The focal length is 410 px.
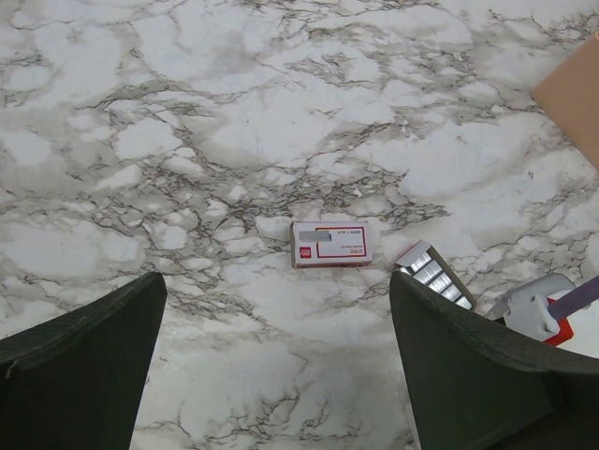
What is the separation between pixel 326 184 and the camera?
381mm

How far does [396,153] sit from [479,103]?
0.380 ft

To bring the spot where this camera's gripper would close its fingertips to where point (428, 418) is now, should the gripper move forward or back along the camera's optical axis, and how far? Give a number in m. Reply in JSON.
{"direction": "back", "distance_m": 0.041}

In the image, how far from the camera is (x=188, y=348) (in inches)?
12.77

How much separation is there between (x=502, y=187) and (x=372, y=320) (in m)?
0.191

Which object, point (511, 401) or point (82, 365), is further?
point (82, 365)

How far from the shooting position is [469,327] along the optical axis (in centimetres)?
9.2

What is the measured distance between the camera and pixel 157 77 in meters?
0.391

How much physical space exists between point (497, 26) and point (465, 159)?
0.181m

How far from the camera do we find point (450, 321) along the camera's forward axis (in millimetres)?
96

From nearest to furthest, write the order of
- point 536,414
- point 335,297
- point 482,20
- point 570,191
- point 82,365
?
point 536,414, point 82,365, point 335,297, point 570,191, point 482,20

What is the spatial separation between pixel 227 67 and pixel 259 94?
0.043 metres

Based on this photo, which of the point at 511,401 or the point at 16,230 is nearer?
the point at 511,401

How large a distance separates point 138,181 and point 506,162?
0.360m

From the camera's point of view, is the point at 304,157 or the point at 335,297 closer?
the point at 335,297

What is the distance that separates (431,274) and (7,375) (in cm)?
34.1

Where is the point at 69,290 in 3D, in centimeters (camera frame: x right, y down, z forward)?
(-18.7, 5.3, 32.5)

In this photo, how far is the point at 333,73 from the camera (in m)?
0.417

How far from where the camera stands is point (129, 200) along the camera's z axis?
352 millimetres

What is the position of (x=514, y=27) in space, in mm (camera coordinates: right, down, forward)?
(247, -227, 467)

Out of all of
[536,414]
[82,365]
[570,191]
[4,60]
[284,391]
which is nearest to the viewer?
[536,414]

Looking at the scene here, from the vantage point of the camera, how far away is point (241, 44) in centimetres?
41.3

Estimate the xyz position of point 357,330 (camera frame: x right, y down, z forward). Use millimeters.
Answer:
(49, 90, 346)

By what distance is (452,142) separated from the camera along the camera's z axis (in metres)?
0.412

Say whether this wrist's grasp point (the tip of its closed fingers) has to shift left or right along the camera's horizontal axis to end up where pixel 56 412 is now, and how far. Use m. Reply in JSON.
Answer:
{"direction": "left", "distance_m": 0.040}

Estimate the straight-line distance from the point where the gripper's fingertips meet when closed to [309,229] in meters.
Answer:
0.202

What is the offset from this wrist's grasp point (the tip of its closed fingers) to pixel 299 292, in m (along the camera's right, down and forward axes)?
(0.008, 0.037, 0.200)
